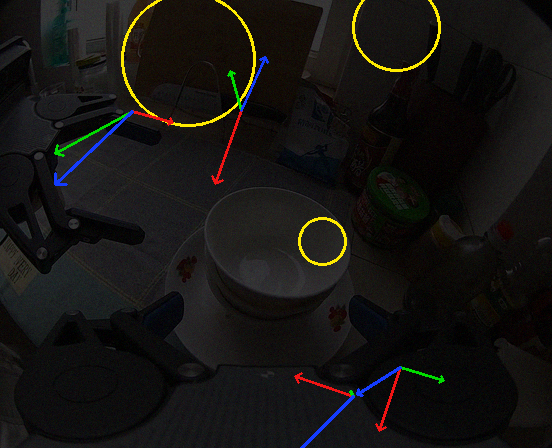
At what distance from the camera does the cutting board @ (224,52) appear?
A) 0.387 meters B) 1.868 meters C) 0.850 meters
A

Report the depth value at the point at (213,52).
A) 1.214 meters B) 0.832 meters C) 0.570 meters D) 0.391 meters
D

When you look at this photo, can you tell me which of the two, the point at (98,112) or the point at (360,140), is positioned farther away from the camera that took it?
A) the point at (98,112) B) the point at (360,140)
B

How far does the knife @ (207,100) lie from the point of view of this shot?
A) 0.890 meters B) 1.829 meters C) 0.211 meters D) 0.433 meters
D

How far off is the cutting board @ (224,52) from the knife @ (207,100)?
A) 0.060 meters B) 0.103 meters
B

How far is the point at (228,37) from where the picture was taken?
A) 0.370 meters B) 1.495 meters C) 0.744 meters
A

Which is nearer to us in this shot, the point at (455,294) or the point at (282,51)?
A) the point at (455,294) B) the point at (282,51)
A

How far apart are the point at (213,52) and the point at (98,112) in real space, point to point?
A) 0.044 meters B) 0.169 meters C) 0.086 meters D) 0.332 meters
D

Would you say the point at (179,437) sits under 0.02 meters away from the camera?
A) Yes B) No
B

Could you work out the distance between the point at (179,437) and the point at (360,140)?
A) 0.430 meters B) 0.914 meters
A

